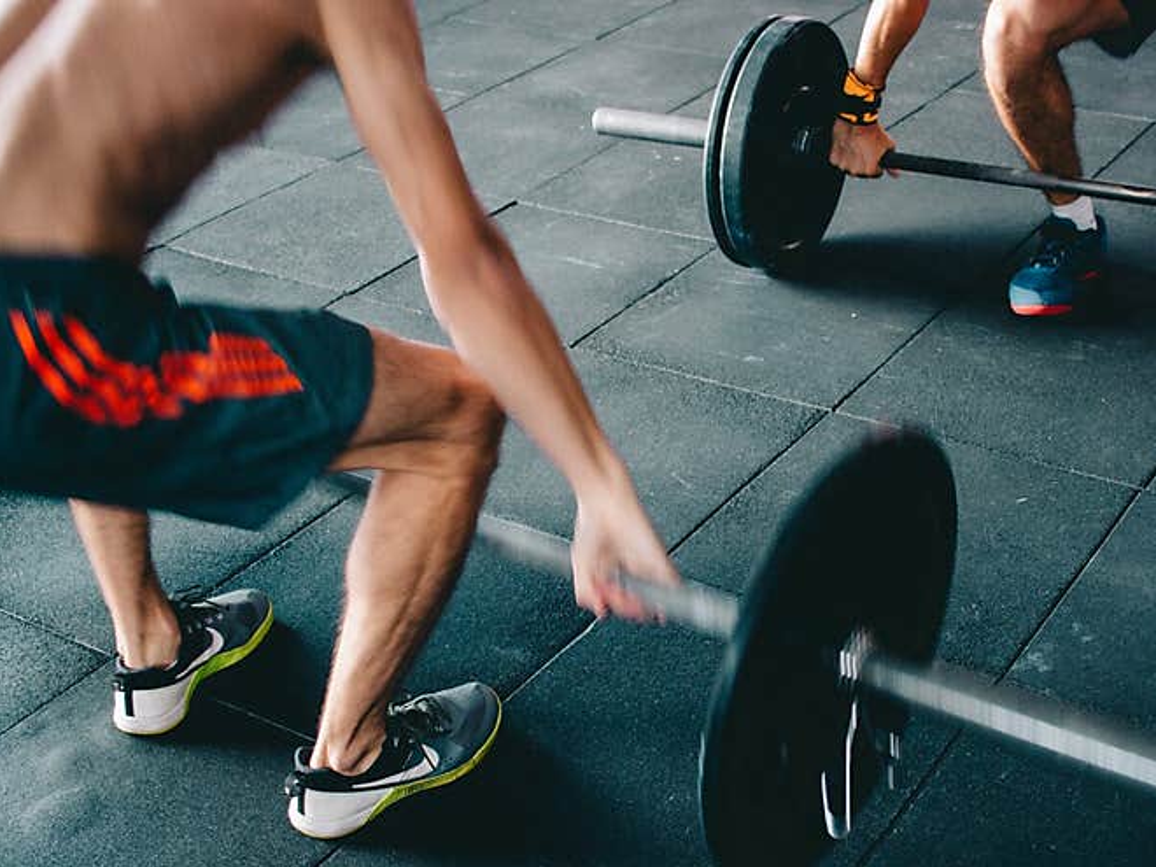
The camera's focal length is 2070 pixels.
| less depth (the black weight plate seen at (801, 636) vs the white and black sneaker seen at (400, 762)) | The black weight plate. |
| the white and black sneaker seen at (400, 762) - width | 0.10 meters. |
